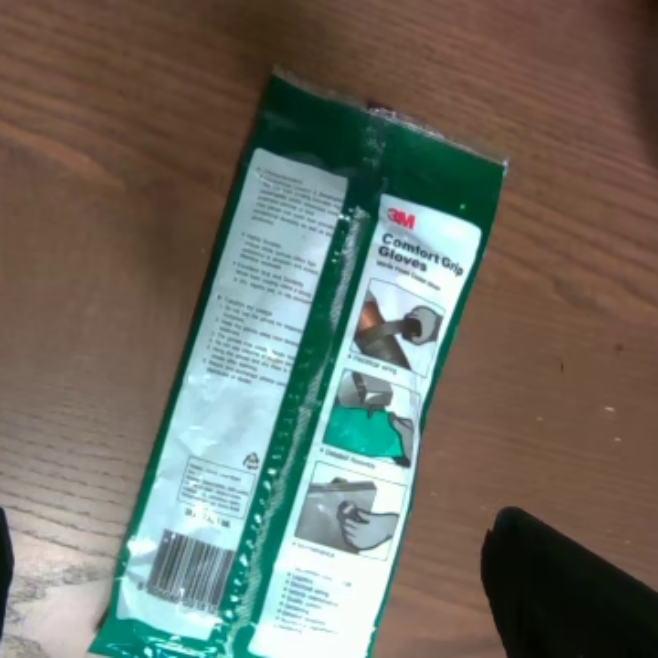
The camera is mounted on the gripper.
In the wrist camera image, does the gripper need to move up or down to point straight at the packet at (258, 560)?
down
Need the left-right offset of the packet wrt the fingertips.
right 0.3 in
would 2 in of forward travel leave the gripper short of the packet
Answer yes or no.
yes
